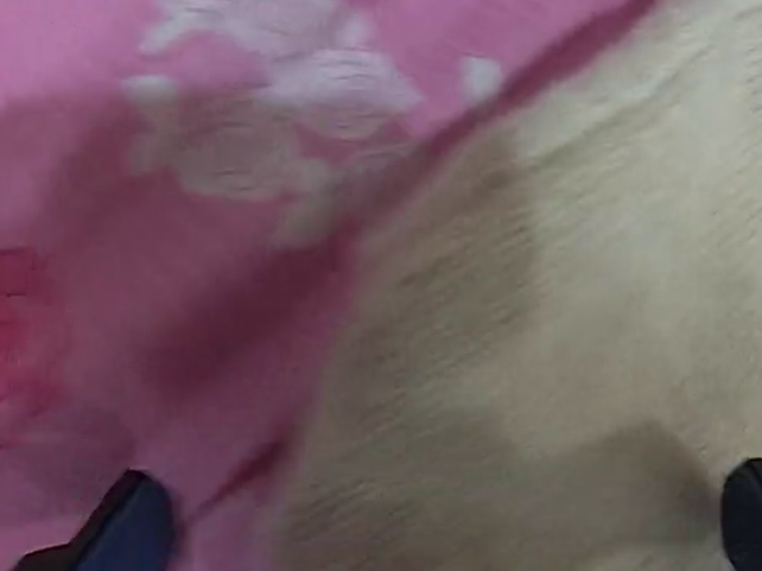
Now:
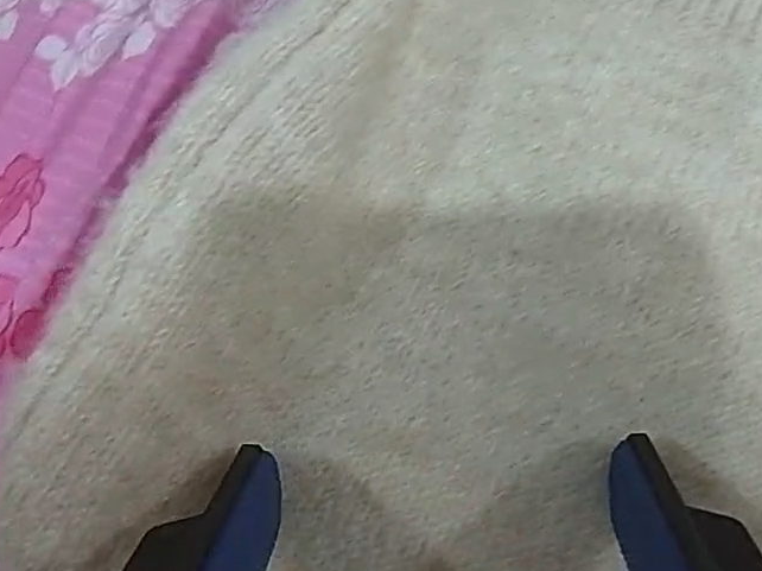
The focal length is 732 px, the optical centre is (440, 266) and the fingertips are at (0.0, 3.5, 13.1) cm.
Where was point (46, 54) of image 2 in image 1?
[138, 83]
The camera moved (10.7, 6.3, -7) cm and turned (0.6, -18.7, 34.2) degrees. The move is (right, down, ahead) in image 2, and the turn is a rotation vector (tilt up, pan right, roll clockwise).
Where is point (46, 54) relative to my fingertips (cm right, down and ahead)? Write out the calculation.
Match in image 1: (138, 83)
Lens distortion: too large to triangulate
Depth ≈ 21.1 cm
Right of the camera ≈ -13.1 cm
Down from the camera ≈ -7.1 cm
Offset = (right, down, depth) - fingertips = (-13.1, -7.1, 21.1) - (0.0, 3.5, 13.1) = (-13.1, -10.6, 8.0) cm
Between the fingers? no
